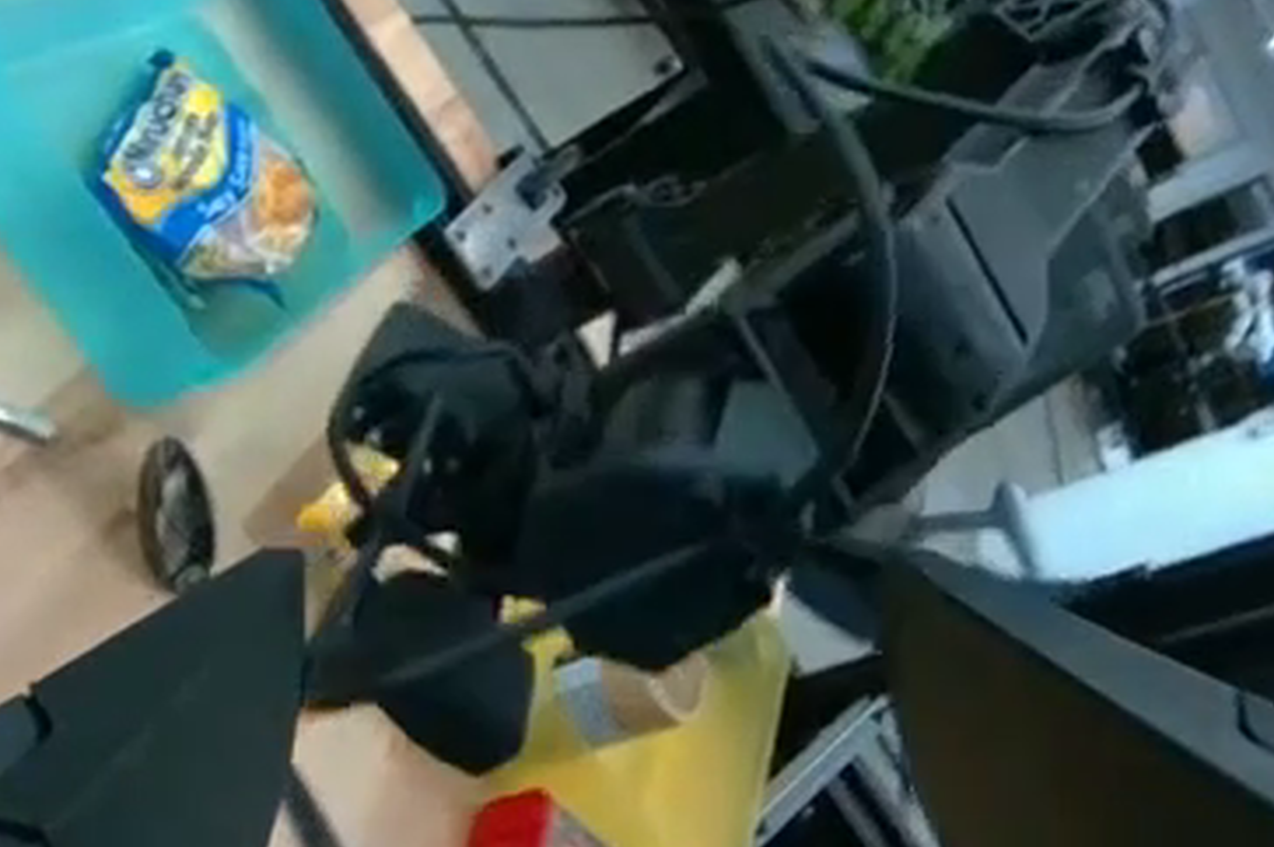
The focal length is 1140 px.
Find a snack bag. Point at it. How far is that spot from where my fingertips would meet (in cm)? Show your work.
Where the fingertips would meet: pixel (605, 594), depth ≈ 11.0 cm
Snack bag: pixel (204, 190), depth ≈ 56.0 cm
Ahead = object depth − fingertip depth = 56.0 − 11.0 = 45.0 cm
Right of the fingertips ≈ -15.6 cm
Down from the fingertips ≈ -12.1 cm
Distance = √(ahead² + right² + down²) = √(45.0² + (-15.6)² + (-12.1)²) = 49.1 cm
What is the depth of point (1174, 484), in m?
4.133
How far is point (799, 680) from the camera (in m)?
0.845
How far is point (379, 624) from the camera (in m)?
0.350
